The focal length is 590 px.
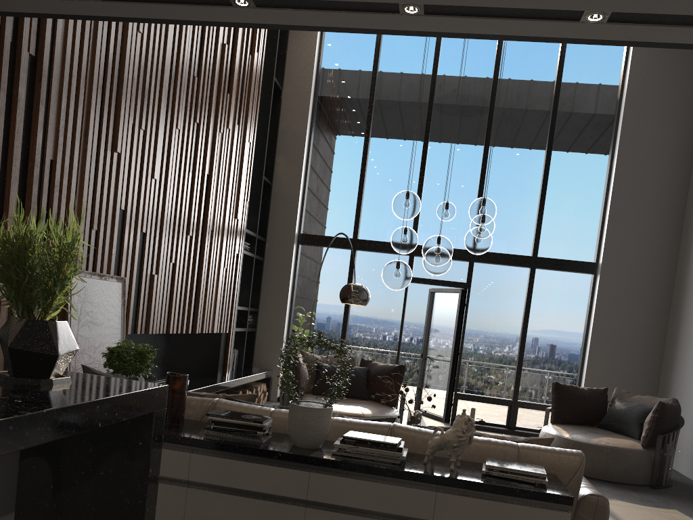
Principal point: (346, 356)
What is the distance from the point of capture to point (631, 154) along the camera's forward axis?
7.91 meters

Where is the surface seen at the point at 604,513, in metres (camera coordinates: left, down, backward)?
(-1.27, 0.77, -2.92)

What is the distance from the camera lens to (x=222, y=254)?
6599mm

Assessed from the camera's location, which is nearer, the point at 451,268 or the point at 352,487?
the point at 352,487

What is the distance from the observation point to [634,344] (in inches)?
316

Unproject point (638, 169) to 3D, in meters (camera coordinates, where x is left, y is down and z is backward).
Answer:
(-3.90, -2.49, -7.91)

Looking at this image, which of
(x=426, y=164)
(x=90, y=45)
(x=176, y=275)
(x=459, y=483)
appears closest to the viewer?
(x=459, y=483)

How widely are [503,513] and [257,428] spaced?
120 cm

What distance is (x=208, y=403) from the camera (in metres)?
3.23

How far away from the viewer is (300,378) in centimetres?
642

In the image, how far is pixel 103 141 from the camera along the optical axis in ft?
13.6

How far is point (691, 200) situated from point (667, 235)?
1.64 feet

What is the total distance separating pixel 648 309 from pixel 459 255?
2.63 m

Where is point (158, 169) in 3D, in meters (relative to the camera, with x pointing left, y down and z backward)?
(1.58, -1.57, -4.97)

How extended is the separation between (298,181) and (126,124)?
440 centimetres

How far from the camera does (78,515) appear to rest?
1.25m

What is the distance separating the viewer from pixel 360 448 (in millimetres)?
2745

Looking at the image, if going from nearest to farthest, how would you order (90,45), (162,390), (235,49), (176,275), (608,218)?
(162,390) → (90,45) → (176,275) → (235,49) → (608,218)

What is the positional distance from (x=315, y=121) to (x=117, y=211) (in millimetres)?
5159

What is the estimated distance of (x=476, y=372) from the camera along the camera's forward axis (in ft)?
28.2

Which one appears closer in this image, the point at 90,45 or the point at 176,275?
the point at 90,45

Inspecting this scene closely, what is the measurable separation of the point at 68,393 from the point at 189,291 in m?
4.99

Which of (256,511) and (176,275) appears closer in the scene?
(256,511)
